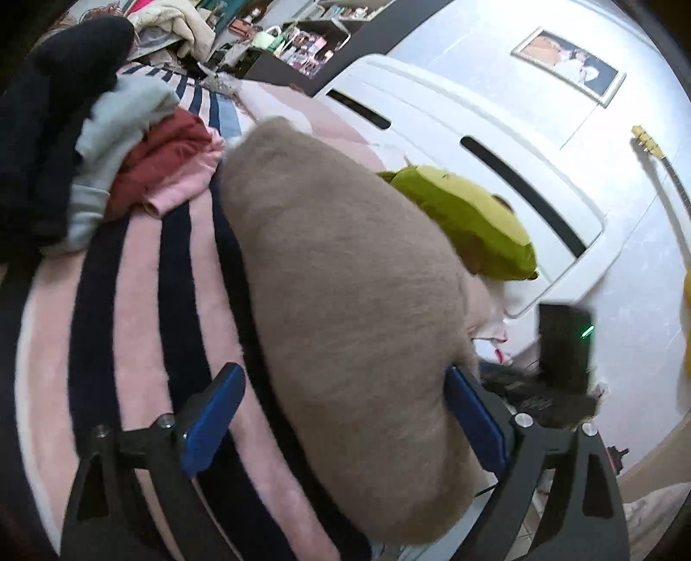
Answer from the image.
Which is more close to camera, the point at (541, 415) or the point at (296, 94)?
the point at (541, 415)

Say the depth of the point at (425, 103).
0.815m

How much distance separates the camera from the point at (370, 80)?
0.981m

